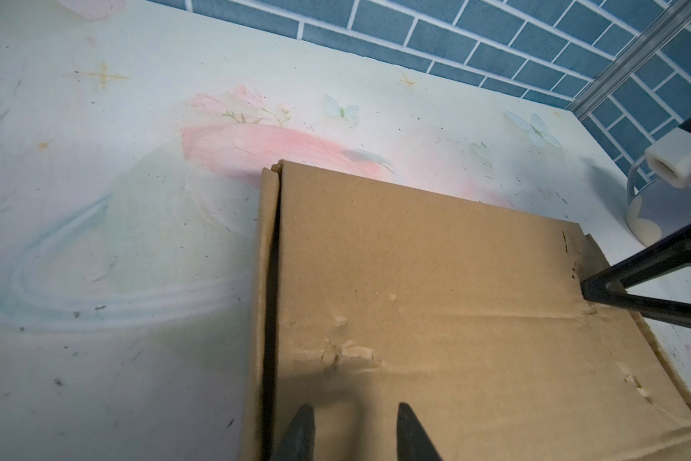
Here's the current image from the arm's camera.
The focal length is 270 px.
distance from camera to the dented lid at <457, 310> (cm) = 15.8
